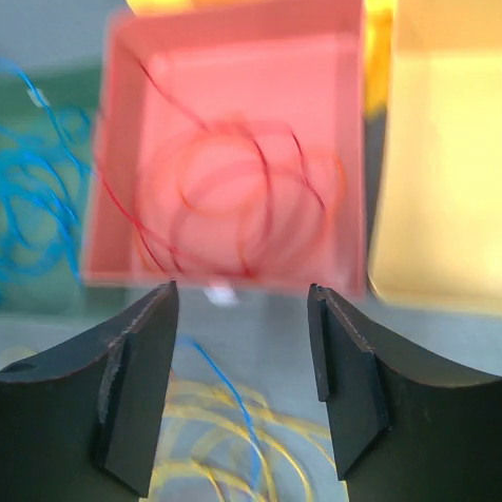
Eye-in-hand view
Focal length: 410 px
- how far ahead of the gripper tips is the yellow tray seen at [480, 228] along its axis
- The yellow tray seen at [480, 228]: 106 mm.
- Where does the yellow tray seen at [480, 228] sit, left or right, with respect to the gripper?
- Looks like right.
